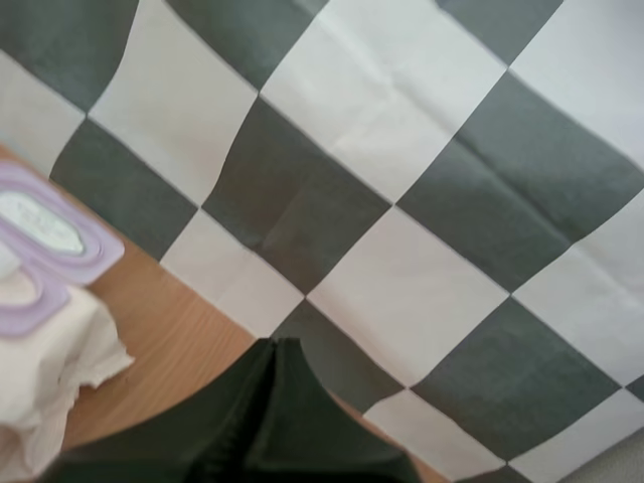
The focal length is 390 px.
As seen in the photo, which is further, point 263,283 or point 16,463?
point 263,283

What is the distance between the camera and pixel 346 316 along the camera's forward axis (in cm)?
43.9

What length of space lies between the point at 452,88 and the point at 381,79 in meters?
0.063

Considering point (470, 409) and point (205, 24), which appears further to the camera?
point (470, 409)

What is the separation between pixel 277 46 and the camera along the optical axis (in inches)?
13.43

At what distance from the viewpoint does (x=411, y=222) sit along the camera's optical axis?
14.83 inches

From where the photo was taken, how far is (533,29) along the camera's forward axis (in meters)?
0.336

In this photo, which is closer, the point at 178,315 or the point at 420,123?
the point at 420,123

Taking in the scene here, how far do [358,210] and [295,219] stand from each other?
68 mm

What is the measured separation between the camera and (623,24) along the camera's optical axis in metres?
0.332

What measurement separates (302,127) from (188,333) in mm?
242

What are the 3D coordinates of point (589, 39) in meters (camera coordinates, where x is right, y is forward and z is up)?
(0.229, 0.334, 0.178)

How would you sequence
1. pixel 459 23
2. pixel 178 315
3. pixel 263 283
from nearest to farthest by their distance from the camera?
1. pixel 459 23
2. pixel 178 315
3. pixel 263 283

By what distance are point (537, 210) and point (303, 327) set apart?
0.281 meters

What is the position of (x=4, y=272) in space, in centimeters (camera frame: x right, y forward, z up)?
(-19.7, 23.8, -1.6)

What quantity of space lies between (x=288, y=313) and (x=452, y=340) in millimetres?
188

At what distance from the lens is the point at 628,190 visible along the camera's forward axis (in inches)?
13.68

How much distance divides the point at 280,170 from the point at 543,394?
37.6 cm

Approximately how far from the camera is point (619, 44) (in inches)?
13.11

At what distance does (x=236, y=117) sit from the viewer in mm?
373

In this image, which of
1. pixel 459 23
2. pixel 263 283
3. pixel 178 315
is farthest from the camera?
pixel 263 283

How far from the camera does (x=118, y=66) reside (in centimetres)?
39.6

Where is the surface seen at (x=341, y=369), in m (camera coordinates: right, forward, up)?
(0.021, 0.477, -0.152)
